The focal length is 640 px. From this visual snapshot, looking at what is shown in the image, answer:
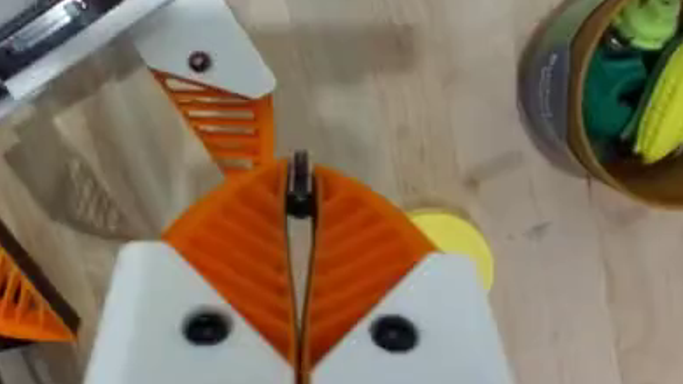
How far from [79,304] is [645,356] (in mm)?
431

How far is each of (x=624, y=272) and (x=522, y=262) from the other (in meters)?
0.08

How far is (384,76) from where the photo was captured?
442mm

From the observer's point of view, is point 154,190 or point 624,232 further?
point 624,232

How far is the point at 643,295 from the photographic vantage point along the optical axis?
515 mm

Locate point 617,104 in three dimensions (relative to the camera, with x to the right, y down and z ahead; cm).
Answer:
(17.1, -5.5, 41.6)

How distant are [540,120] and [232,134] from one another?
0.778 feet

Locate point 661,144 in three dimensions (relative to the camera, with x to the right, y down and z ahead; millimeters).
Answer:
(189, -29, 401)

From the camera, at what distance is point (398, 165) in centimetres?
45.9

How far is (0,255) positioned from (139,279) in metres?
0.15

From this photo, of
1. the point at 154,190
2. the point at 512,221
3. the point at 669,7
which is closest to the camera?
the point at 669,7

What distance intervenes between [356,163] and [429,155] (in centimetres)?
5.3

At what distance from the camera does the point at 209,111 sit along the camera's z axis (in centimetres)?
26.8

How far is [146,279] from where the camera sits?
0.15m

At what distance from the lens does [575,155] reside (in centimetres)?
39.5

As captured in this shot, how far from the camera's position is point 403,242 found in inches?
6.72

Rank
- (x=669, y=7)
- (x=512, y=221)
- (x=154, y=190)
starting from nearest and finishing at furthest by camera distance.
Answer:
(x=669, y=7)
(x=154, y=190)
(x=512, y=221)

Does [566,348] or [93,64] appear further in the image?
[566,348]

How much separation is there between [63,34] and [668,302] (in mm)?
479

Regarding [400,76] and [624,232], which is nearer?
[400,76]

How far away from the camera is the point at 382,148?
454mm

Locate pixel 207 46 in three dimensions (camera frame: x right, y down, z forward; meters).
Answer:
(-0.054, -0.058, 0.251)

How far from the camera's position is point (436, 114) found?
0.45 m
